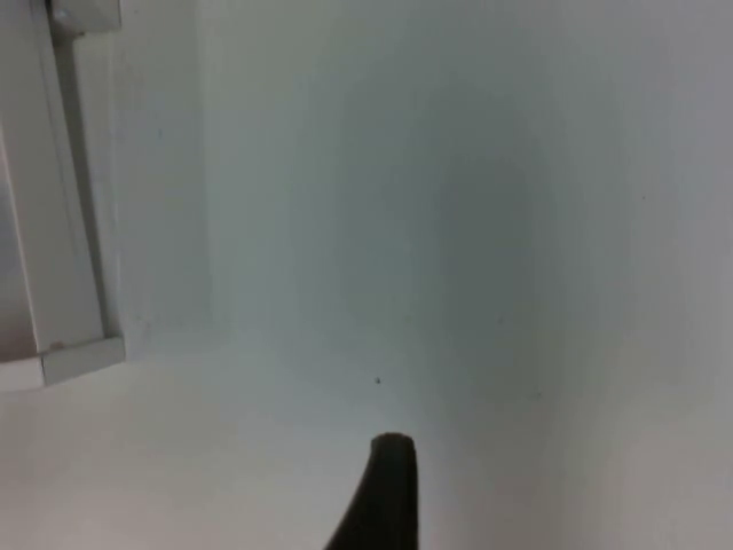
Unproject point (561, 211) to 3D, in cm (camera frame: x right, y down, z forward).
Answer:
(9.2, -3.9, 32.7)

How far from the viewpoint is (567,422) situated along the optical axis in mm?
319

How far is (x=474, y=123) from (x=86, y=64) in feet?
0.642

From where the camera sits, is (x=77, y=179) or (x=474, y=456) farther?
(x=77, y=179)

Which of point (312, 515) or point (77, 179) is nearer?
point (312, 515)

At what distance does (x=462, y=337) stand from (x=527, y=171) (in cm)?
8.4

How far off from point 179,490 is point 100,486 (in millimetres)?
38

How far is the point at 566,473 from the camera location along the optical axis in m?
0.317

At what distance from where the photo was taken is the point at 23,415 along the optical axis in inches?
13.41

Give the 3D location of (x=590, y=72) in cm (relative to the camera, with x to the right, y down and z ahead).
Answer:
(10.6, -10.5, 33.1)

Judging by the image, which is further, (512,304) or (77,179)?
(77,179)

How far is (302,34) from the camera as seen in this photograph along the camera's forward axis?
0.345 metres

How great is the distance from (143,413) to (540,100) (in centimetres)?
24.0

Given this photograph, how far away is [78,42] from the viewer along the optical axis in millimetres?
355

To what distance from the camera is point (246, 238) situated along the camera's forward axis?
13.34 inches

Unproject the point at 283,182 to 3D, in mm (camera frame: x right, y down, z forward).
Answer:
(-40, -55, 340)

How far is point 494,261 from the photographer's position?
0.328 m

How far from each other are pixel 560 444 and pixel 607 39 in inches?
7.50

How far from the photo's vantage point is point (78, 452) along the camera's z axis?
0.337 meters

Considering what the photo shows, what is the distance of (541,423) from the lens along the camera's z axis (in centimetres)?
32.0

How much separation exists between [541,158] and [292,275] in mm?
130
